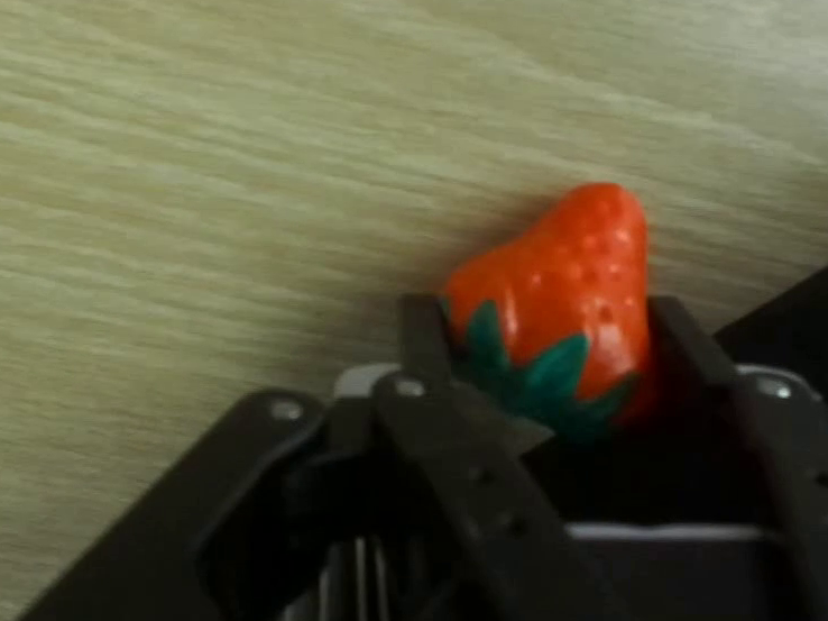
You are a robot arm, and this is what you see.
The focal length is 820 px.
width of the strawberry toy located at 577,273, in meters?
~0.035 meters

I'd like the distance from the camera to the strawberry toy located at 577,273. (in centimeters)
~14.7 centimeters

